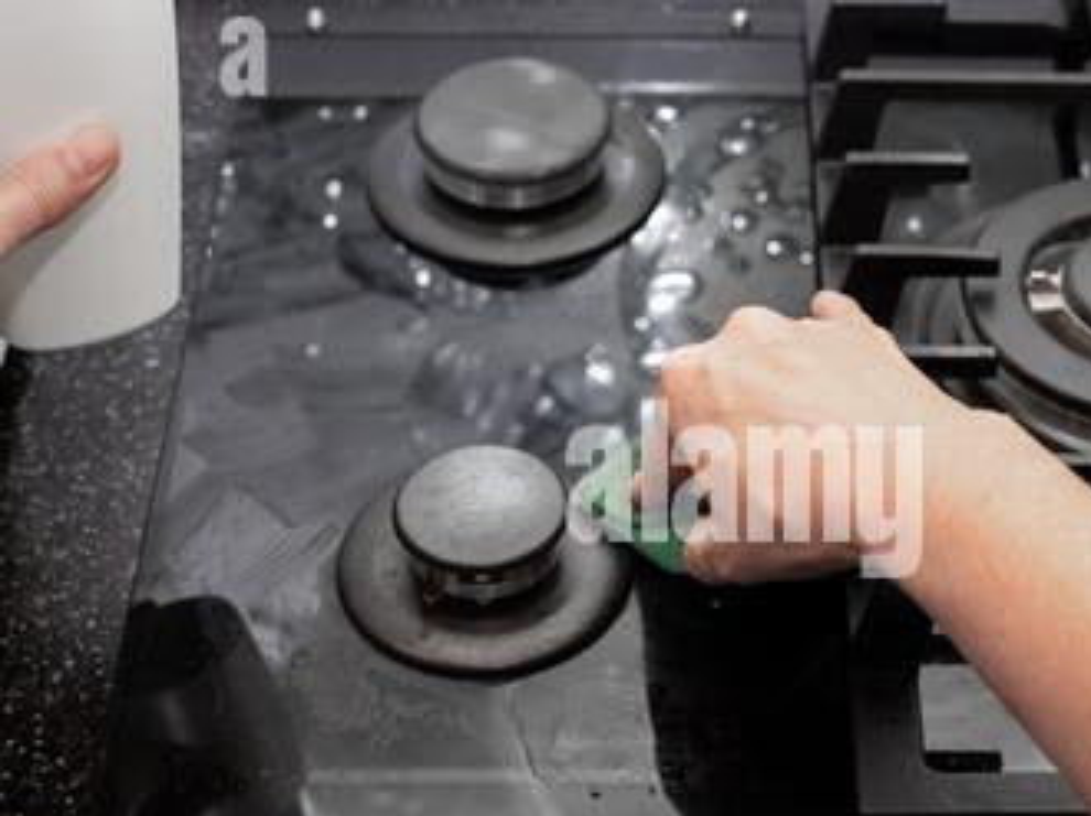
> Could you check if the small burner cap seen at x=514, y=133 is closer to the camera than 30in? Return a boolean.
False
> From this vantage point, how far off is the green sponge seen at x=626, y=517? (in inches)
Around 42.6in.
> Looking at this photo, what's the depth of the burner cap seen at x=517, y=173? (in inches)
I'd say 46.3in.
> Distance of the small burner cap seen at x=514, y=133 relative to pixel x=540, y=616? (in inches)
About 8.3in apart.
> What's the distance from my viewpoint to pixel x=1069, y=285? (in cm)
Looks like 113.7cm.
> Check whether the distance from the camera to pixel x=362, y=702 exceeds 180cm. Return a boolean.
False
